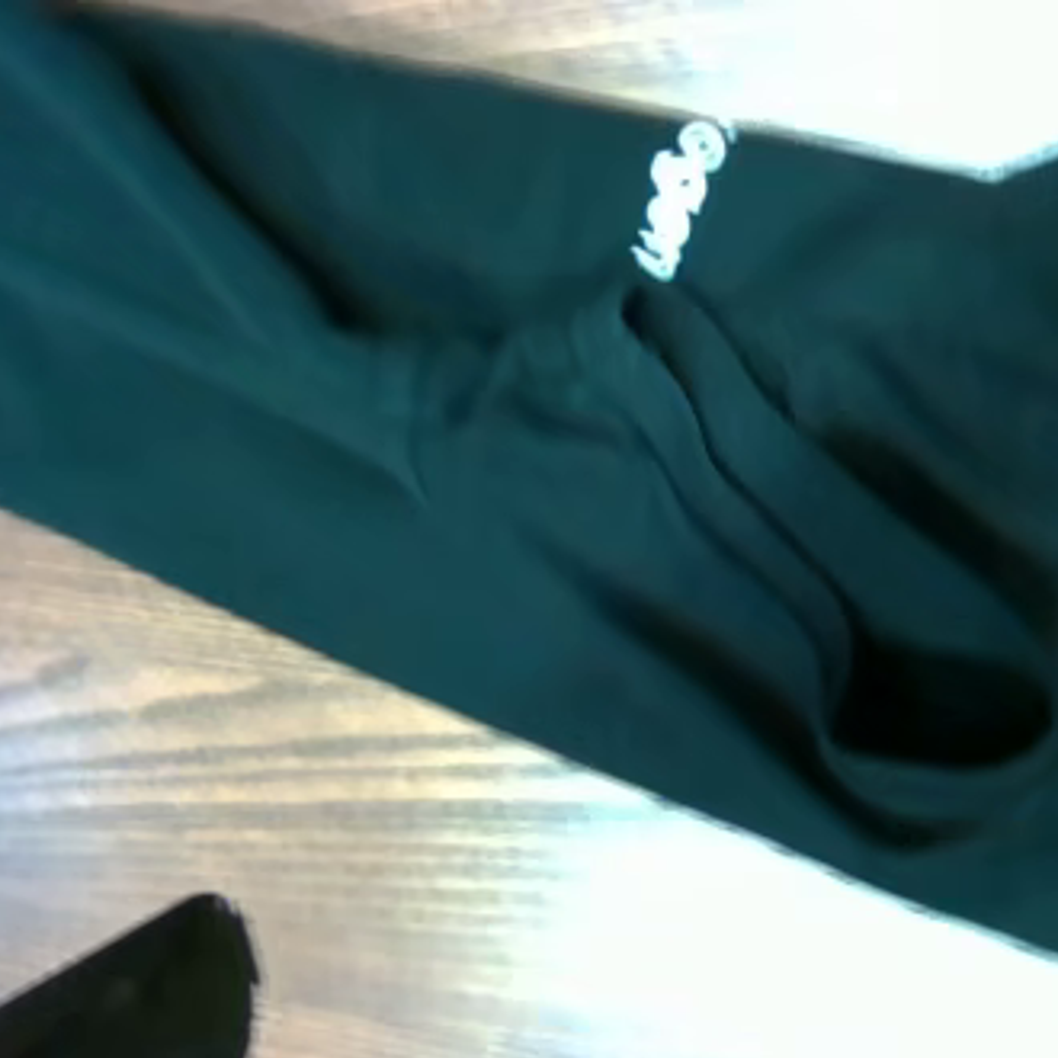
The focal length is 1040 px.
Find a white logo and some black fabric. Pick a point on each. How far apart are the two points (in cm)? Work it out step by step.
White logo: at (681, 165), depth ≈ 23.6 cm
Black fabric: at (867, 527), depth ≈ 23.8 cm
Gap in the image plane ≈ 9.2 cm
Depth gap = 23.8 − 23.6 = 0.2 cm
Straight-line distance = √(gap in the image plane² + depth gap²) = √(9.2² + 0.2²) = 9.2 cm
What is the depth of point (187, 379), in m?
0.292
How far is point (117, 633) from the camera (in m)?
0.329
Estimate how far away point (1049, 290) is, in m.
0.216
